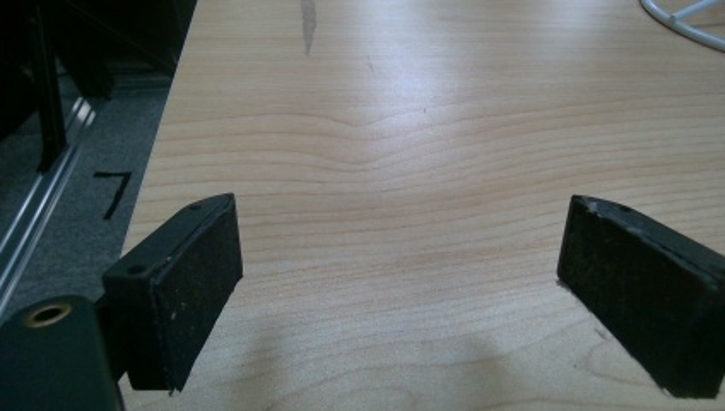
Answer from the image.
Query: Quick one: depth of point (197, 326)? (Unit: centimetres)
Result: Looks like 7.5 cm.
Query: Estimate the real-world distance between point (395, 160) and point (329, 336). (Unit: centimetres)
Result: It's about 8.1 cm.
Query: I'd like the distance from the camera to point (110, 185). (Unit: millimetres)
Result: It's 1249 mm away.
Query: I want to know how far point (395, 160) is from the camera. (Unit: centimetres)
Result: That's 16.3 cm.
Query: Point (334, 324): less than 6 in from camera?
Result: Yes
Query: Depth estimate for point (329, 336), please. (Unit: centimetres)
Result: 11.4 cm.
